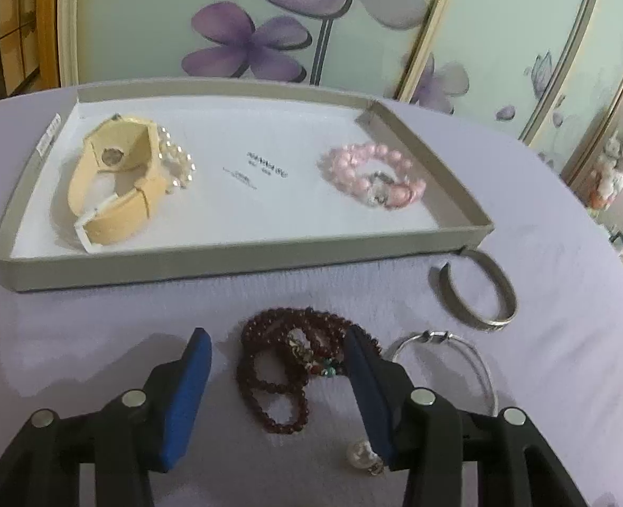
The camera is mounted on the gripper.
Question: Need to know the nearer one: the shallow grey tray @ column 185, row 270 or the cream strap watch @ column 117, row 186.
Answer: the shallow grey tray

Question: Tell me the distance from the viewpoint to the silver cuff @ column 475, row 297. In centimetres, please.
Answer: 19.3 centimetres

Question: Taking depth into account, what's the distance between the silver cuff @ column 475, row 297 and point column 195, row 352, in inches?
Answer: 6.9 inches

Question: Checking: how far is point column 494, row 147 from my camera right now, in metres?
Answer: 0.442 metres

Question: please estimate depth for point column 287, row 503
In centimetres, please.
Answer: 9.3 centimetres

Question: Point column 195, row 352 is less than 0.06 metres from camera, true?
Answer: no

